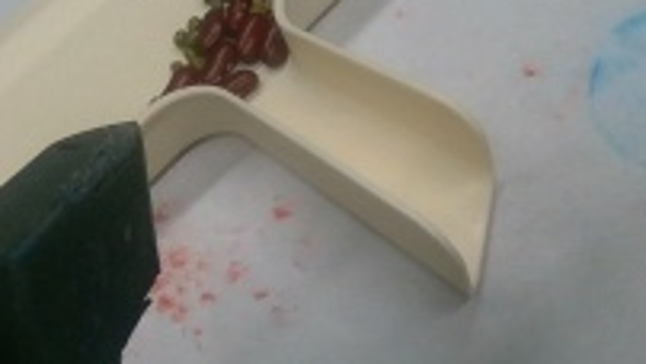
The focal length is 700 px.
(1) point <270, 301> further than 8 inches from cam
Solution: No.
(2) Say the depth of point <171, 234>. Round it.
Solution: 7 inches.
(3) Relative to the camera, is point <55, 65> farther off than point <340, 129>?
Solution: Yes.
(4) Give me the depth of point <103, 71>. Round it.
Solution: 8 inches.
(5) Point <257, 17> — depth? Round it.
Solution: 8 inches.
